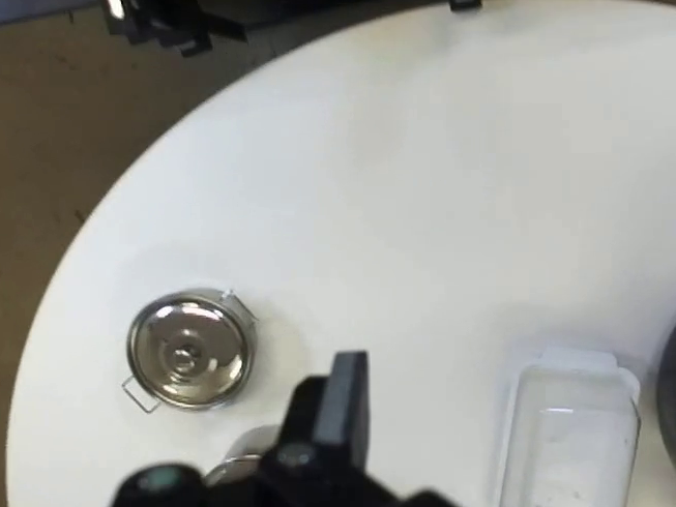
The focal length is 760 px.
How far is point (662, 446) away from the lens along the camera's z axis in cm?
59.7

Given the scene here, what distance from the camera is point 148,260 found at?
0.641m

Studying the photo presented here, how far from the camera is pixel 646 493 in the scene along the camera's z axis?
2.000 feet

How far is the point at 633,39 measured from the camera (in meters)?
0.540

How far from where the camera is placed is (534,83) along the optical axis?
559mm

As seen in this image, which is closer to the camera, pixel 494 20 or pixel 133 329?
pixel 494 20

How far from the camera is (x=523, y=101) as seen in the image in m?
0.563

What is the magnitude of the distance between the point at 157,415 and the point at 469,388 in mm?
268

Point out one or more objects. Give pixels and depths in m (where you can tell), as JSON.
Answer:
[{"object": "white round table", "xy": [439, 191], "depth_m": 0.589}, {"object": "clear plastic box", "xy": [570, 450]}]

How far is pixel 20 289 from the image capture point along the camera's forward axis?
62.28 inches

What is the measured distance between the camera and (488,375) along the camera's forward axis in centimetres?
61.7

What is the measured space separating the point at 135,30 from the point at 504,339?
0.353m

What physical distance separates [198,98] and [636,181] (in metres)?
1.010

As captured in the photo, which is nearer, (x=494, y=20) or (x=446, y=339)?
(x=494, y=20)

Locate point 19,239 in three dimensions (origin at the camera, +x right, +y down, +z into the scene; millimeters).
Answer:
(-607, -24, 1557)

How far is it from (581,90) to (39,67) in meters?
1.176

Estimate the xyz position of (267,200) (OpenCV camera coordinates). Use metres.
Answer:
(-0.054, -0.041, 0.614)

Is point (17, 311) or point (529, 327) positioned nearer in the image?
point (529, 327)
